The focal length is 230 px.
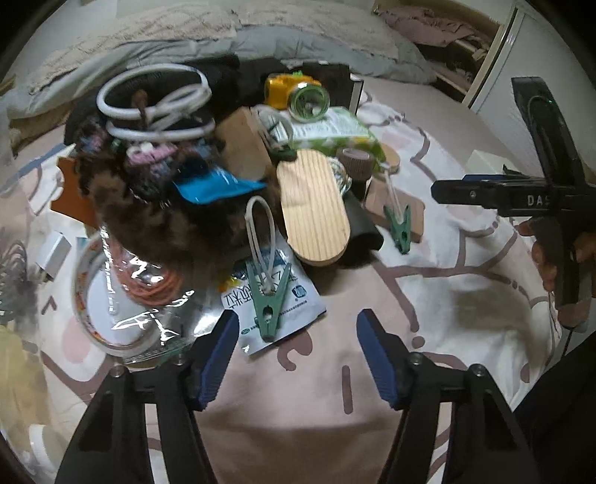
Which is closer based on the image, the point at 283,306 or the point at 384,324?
the point at 283,306

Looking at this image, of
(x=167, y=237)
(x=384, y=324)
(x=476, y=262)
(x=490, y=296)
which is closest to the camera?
(x=167, y=237)

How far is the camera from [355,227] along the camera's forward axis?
17.7 cm

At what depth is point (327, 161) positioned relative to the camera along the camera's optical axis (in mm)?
166

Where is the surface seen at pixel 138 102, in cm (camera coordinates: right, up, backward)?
(-9.1, 8.9, -8.6)

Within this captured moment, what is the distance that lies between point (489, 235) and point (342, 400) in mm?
318

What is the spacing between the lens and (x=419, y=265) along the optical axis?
0.215 m

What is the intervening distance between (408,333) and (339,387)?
78 millimetres

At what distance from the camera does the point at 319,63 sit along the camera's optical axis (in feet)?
0.986

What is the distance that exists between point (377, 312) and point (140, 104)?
22.9cm

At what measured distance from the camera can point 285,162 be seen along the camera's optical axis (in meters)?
0.170

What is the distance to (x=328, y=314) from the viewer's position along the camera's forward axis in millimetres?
174

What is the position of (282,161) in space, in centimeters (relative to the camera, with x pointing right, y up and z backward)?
(-1.0, 7.4, -16.9)

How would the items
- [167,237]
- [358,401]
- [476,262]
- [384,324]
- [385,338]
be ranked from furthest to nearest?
[476,262] → [384,324] → [358,401] → [167,237] → [385,338]

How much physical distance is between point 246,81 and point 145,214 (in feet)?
0.469

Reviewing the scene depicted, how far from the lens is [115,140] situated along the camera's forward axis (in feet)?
0.295

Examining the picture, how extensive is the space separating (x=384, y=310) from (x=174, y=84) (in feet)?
0.790

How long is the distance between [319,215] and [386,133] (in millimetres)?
301

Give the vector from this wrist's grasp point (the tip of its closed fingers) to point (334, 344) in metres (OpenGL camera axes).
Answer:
(0.029, -0.032, -0.031)

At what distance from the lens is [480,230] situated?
0.851 feet

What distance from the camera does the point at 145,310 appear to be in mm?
115

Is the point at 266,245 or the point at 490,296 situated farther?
the point at 490,296

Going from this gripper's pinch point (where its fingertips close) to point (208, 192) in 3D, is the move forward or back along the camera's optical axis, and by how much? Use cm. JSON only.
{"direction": "back", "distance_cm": 2.0}

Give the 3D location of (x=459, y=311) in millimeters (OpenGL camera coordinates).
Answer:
(172, -59, -191)

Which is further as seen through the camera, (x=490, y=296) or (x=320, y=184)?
(x=490, y=296)

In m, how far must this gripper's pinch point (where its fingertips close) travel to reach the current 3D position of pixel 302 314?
0.027

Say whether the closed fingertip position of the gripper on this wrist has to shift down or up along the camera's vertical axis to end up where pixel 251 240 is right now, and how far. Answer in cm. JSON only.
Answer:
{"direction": "up", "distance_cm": 4.3}
